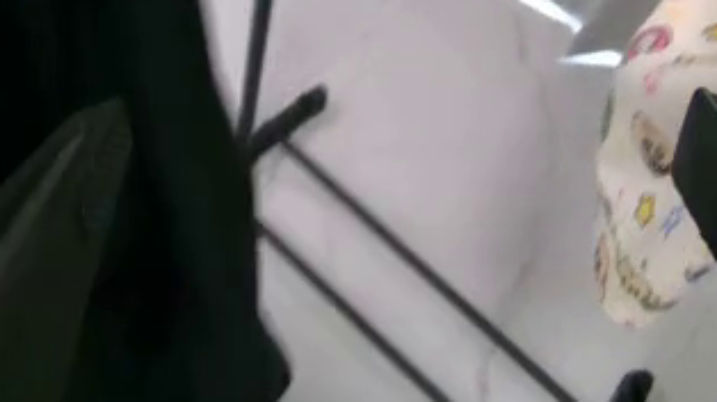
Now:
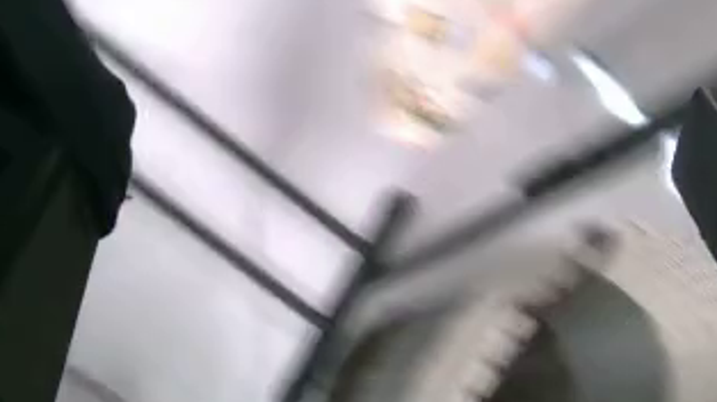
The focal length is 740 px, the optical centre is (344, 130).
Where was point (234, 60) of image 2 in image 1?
[468, 222]
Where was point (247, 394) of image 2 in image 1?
out of view
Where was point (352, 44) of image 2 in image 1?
[586, 211]
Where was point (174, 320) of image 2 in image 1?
out of view
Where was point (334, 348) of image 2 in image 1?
out of view
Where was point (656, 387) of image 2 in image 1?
out of view
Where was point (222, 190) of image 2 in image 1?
[451, 349]
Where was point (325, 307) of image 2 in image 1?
out of view
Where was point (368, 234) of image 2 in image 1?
out of view
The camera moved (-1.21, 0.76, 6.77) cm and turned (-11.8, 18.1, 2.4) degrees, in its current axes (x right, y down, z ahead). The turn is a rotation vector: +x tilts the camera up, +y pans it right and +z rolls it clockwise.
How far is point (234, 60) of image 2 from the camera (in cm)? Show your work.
In image 1: (468, 222)
Lens distortion: small
With the camera's turn undone = (468, 222) rotated by (11.8, -18.1, -2.4) degrees = (232, 67)
Shift in y = 67 − 60 = 7 px, too small to triangulate
Estimated depth ≈ 121.3 cm
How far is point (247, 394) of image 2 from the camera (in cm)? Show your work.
In image 1: out of view, so can't triangulate
Estimated depth ≈ 102.4 cm
